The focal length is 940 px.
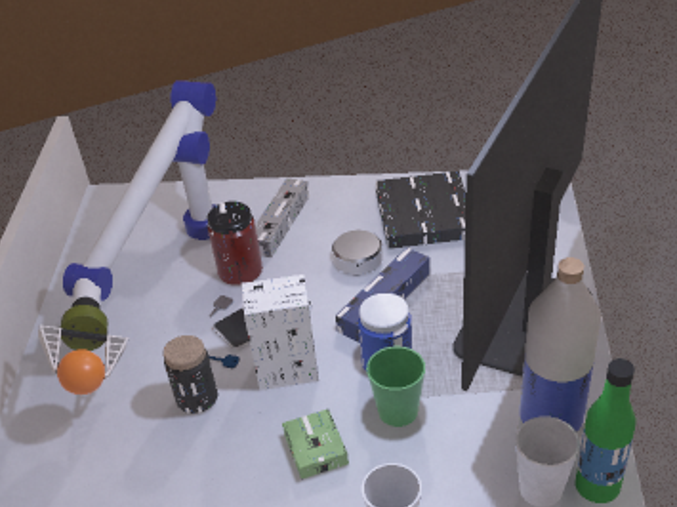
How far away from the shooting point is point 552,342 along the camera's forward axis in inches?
44.24

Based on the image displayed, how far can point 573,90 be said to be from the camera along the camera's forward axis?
4.415 ft

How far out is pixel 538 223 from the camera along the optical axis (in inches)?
50.89

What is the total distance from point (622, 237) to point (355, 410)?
1733mm

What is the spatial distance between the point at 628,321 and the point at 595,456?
1.509m

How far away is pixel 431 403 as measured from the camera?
135.3 cm

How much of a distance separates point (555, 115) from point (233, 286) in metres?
0.610

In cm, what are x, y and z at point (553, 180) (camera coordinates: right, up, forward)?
(29.2, 9.9, 127.4)

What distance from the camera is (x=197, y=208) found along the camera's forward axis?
5.418 feet

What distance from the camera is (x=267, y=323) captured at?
51.64 inches

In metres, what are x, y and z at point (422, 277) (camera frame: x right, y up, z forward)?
(0.139, -0.040, 1.547)

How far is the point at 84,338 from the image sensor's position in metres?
1.392

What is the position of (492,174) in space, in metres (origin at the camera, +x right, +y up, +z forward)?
(0.172, 0.088, 1.046)

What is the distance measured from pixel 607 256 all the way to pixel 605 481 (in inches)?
67.04

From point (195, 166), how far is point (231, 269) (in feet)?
0.620

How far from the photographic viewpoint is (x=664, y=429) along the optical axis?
2.277m

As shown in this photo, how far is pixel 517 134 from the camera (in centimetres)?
110.6

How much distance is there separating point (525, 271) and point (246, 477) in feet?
1.620
